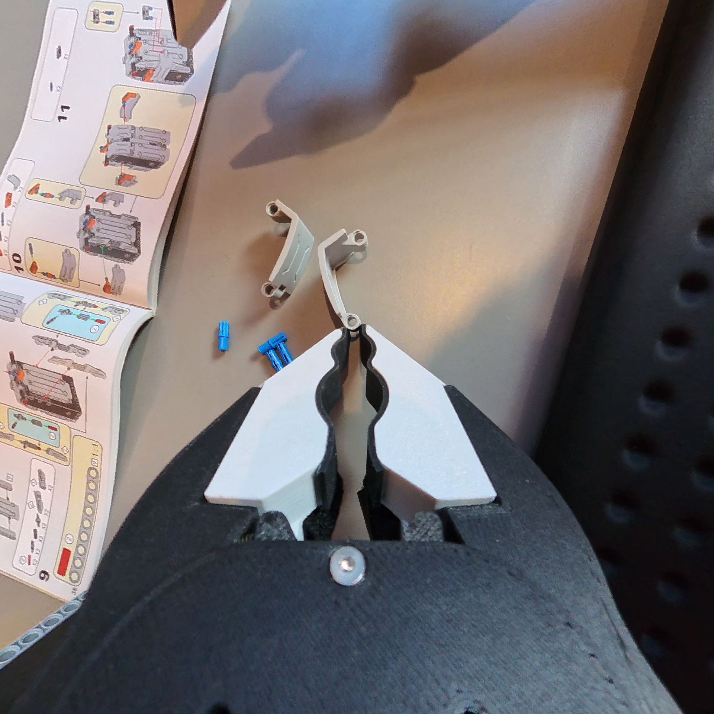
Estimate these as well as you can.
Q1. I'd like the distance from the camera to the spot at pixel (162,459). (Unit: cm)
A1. 17.2 cm

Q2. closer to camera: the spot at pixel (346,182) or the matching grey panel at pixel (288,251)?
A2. the matching grey panel at pixel (288,251)

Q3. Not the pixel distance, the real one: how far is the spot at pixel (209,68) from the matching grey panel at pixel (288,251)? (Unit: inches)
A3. 5.2 in

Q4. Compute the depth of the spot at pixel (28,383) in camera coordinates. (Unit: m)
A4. 0.171 m

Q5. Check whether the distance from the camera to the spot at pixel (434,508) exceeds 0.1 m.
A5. no

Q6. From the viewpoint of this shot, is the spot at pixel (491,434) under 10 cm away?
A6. yes

